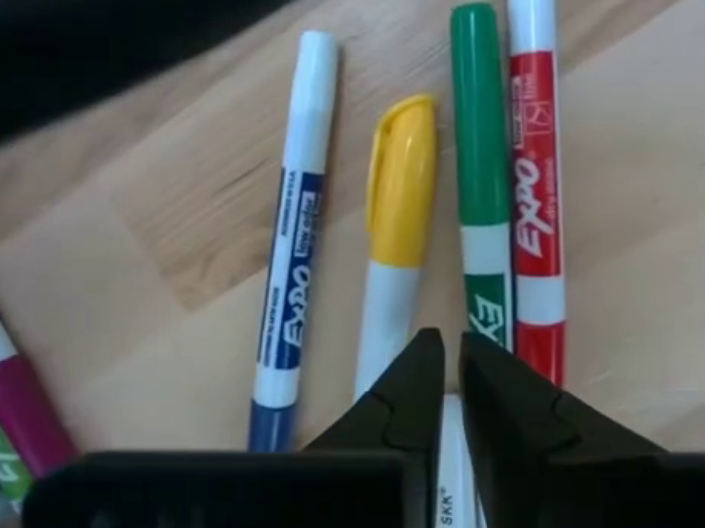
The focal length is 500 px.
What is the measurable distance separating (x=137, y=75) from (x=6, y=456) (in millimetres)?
110

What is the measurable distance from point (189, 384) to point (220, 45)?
3.49 inches

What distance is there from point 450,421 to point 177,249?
8.3 centimetres

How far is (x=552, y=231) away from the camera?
0.106m

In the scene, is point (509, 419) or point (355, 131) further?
point (355, 131)

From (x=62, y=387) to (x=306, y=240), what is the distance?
0.289ft

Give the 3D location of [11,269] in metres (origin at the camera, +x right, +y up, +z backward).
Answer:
(-0.093, -0.002, -0.146)

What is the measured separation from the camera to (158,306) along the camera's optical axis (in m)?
0.139

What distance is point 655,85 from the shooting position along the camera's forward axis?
10.4 centimetres

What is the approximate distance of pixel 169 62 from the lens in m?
0.126

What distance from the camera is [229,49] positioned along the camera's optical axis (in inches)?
4.81

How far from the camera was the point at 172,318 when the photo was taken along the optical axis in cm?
13.9

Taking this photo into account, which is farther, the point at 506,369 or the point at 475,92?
the point at 475,92

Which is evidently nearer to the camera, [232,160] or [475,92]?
[475,92]

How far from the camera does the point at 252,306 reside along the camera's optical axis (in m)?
0.134

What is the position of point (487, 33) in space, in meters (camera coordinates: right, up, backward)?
(0.029, 0.049, -0.102)

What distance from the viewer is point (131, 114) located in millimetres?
130
